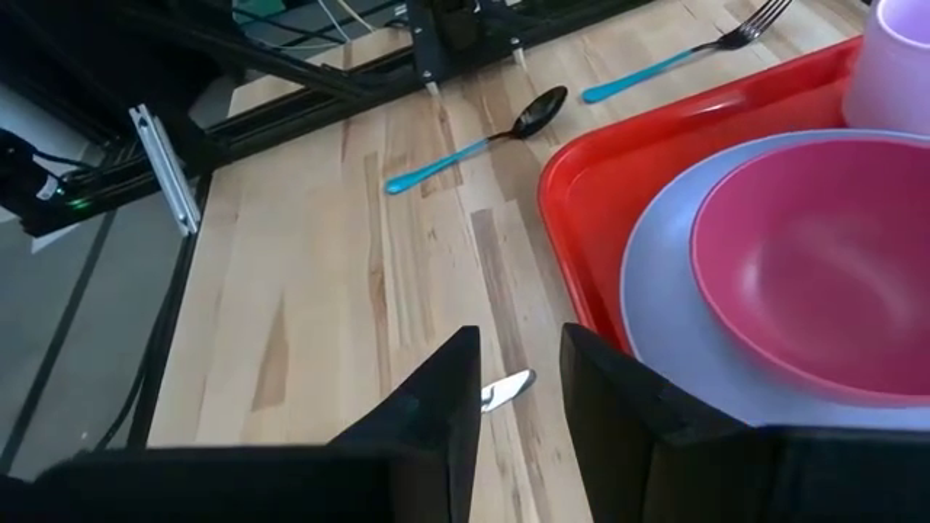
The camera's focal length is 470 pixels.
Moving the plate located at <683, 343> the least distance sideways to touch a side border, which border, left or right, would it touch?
right
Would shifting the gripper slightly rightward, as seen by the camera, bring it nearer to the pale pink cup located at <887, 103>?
yes
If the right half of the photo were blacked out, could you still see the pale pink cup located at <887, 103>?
no
